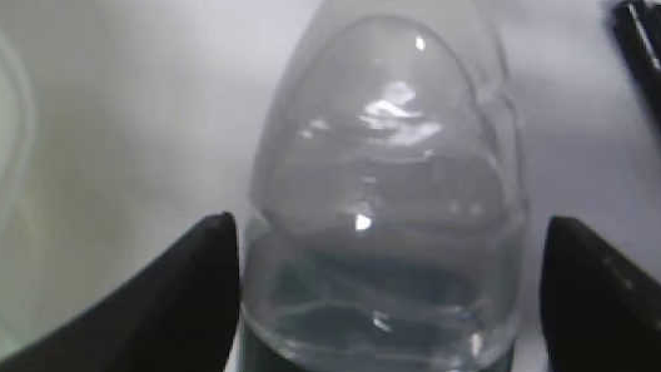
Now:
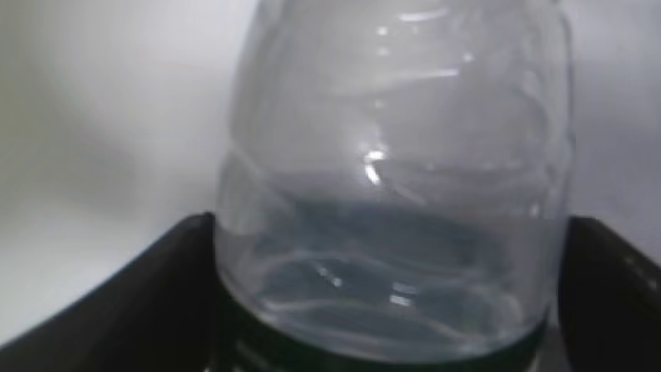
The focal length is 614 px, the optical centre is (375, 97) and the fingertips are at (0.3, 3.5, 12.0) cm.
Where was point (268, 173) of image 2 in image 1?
[285, 234]
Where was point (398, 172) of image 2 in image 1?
[390, 231]
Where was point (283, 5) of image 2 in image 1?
[292, 96]
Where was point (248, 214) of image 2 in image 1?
[268, 266]
